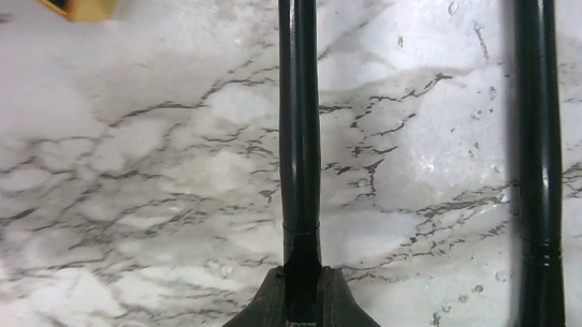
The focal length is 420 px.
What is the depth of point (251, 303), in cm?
10.9
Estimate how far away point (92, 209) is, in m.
0.174
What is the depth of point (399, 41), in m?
0.138
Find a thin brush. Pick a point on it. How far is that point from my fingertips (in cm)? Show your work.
Where the fingertips would meet: pixel (312, 280), depth ≈ 14.9 cm
Thin brush: pixel (300, 131), depth ≈ 11.4 cm
Ahead = object depth - fingertip depth = 11.4 - 14.9 = -3.5 cm
Right of the fingertips ≈ -0.2 cm
Down from the fingertips ≈ -4.5 cm
Straight-line distance = sqrt(ahead^2 + right^2 + down^2) = sqrt((-3.5)^2 + (-0.2)^2 + (-4.5)^2) = 5.7 cm
